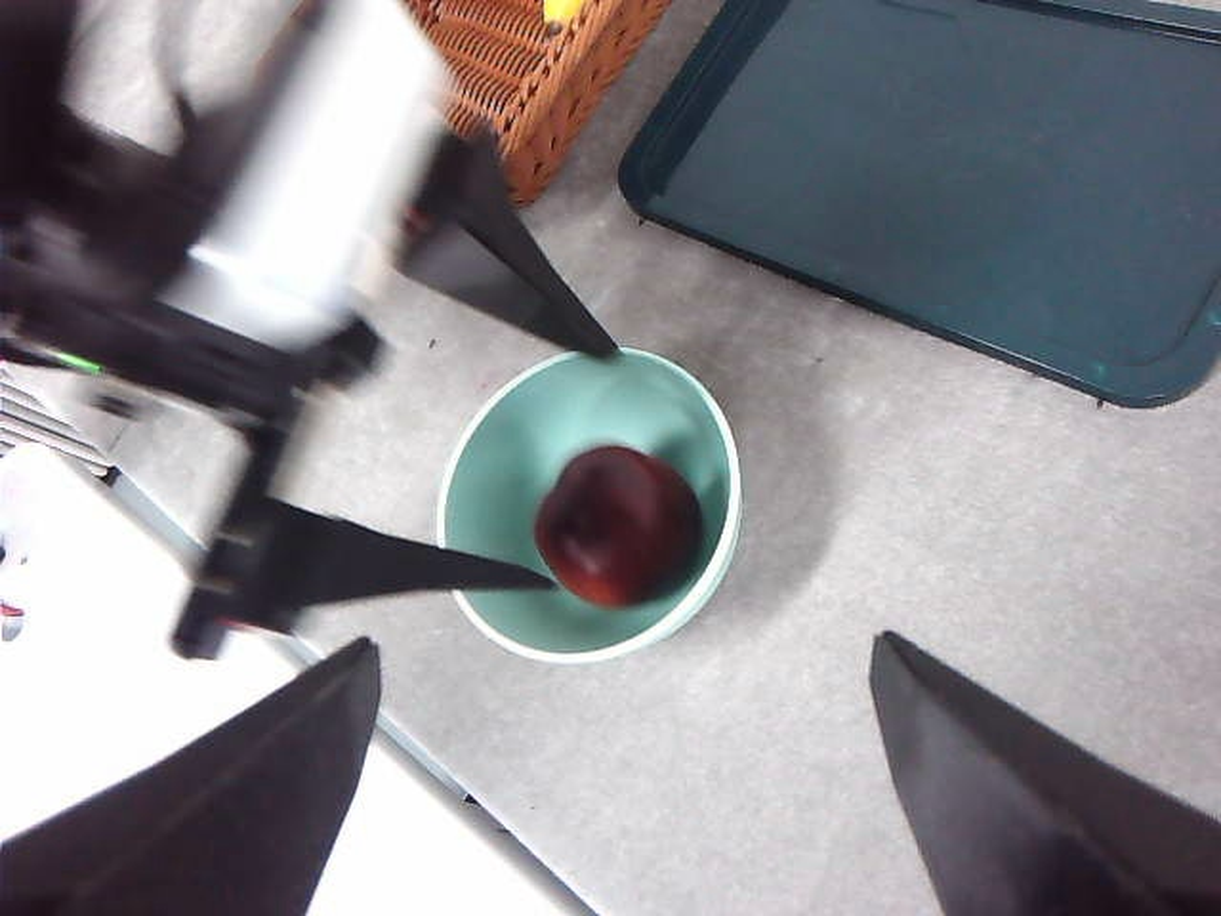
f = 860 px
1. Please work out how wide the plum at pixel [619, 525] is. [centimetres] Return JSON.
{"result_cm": 6.1}
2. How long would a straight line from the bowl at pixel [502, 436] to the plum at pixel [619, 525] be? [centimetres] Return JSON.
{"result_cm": 7.8}
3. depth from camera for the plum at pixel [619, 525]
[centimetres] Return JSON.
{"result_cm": 29.8}
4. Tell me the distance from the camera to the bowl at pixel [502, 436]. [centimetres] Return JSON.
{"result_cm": 35.0}
